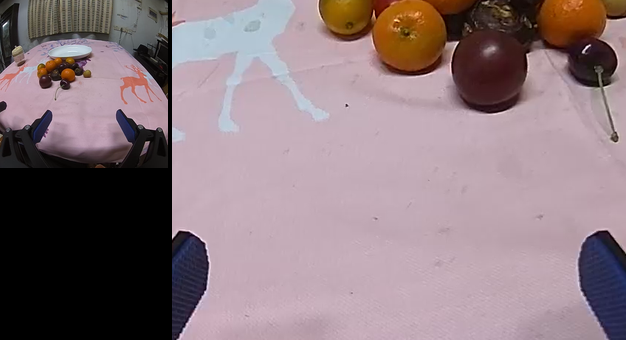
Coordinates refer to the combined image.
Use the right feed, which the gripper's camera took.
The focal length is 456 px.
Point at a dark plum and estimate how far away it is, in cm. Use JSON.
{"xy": [488, 70], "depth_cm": 22.9}
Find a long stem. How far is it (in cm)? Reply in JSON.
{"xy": [604, 103], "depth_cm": 23.8}
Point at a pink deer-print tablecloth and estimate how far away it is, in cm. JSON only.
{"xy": [324, 187], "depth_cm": 21.2}
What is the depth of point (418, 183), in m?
0.210
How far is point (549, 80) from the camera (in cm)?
25.6
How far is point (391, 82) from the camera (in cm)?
26.4
